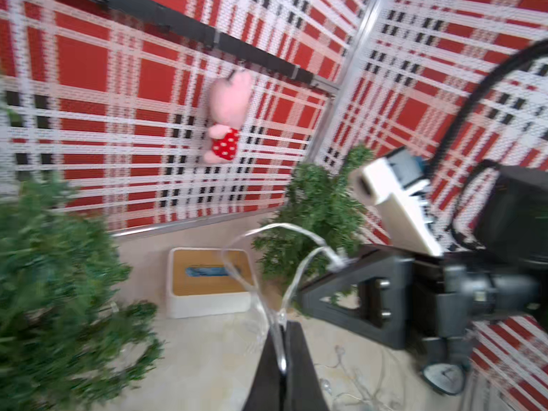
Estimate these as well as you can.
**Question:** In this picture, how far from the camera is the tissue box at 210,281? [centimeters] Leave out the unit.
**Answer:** 50.1

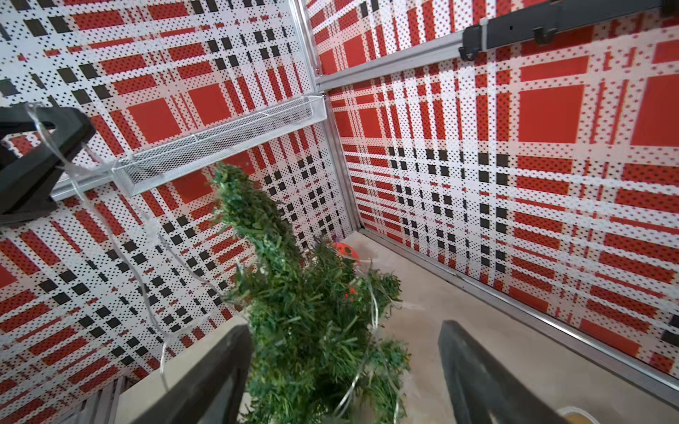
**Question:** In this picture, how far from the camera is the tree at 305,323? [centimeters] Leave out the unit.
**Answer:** 20.9

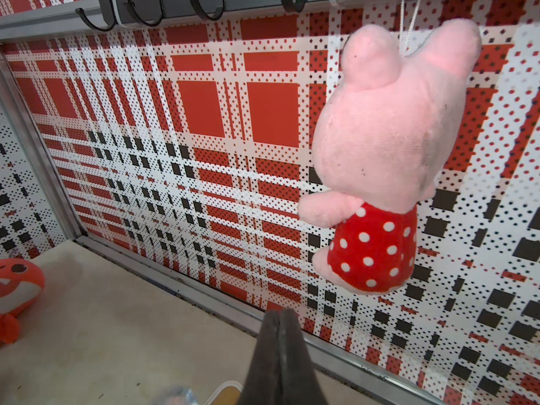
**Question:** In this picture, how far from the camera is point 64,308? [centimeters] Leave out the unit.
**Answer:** 50.0

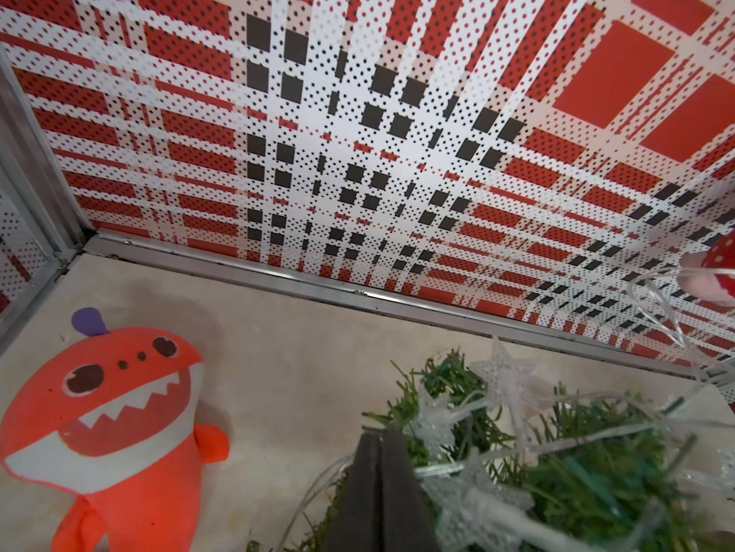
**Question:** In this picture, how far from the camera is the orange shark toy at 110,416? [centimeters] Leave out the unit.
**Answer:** 23.1

